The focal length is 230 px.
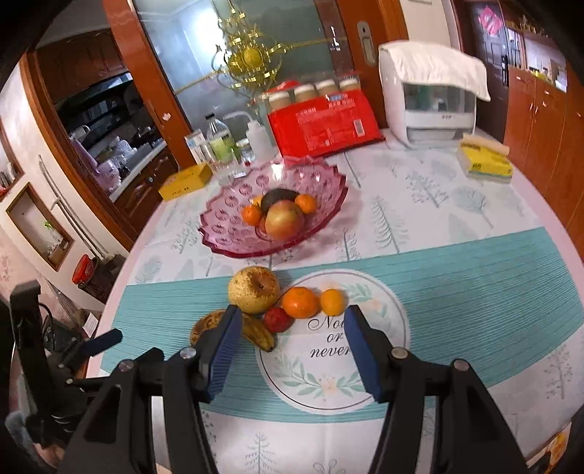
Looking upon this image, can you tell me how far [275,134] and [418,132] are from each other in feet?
1.244

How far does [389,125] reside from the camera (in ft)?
1.820

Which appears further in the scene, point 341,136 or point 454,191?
point 341,136

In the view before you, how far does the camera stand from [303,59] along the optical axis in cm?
49.5

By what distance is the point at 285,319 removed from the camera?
0.280m

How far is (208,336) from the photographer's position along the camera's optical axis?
8.8cm

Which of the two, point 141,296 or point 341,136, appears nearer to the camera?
point 141,296

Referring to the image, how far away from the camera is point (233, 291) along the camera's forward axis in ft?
0.918

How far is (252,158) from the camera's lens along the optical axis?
0.663 metres

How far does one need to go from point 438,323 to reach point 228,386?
0.291 metres

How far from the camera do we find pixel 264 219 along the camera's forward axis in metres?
0.410

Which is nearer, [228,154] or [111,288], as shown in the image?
[228,154]

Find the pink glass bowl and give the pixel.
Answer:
(226, 226)

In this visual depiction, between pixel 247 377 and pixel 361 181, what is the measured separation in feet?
1.425

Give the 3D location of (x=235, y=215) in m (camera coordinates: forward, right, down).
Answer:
(0.447, -0.118, -0.074)

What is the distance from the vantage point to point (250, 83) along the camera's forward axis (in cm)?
55.7

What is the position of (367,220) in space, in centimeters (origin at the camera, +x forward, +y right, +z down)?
(38.0, 13.3, -5.5)

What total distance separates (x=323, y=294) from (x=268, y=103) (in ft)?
1.600

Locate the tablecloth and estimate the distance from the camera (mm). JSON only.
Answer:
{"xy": [474, 277], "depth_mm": 250}
